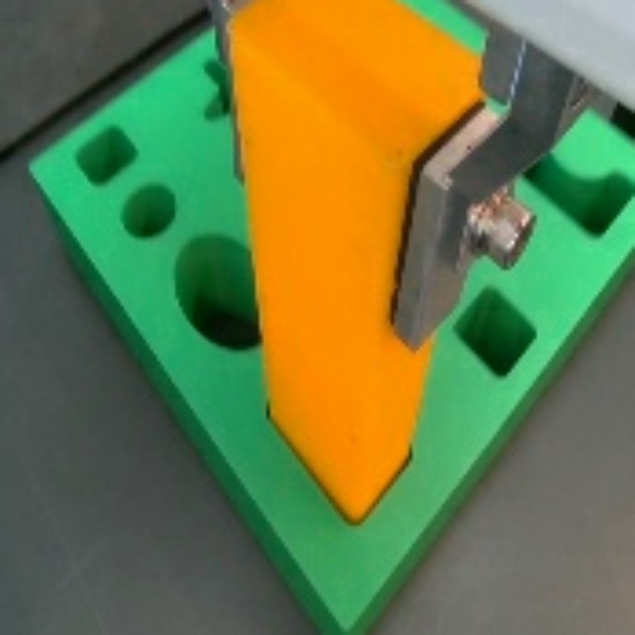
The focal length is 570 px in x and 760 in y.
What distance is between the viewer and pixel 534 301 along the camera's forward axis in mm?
253

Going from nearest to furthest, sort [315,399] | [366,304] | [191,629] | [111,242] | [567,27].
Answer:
[567,27]
[366,304]
[315,399]
[191,629]
[111,242]

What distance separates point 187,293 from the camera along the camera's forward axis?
28.3 cm

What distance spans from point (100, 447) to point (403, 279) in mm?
203

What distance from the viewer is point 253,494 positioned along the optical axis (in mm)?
214

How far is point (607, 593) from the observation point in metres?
0.247

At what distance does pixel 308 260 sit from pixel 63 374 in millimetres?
201

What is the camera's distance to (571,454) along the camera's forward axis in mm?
276

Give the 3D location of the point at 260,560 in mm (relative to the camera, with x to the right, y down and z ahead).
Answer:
(-25, 82, 253)

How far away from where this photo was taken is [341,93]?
11.7 centimetres

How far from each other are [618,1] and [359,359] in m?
0.094

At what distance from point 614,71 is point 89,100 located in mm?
383

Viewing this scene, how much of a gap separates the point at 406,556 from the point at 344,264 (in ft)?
0.362

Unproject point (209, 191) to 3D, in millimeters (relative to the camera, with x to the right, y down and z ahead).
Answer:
(-53, -46, 281)

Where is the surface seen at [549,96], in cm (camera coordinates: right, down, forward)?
(3.9, -2.8, 9.7)

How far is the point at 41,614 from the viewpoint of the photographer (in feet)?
0.795

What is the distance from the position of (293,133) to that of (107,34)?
12.52 inches

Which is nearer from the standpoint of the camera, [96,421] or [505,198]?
[505,198]

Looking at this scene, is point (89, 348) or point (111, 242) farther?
point (89, 348)

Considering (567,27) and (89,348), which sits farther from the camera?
(89,348)

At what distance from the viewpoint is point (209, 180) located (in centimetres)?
28.5

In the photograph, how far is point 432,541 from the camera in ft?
0.807

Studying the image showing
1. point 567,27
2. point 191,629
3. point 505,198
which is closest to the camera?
point 567,27
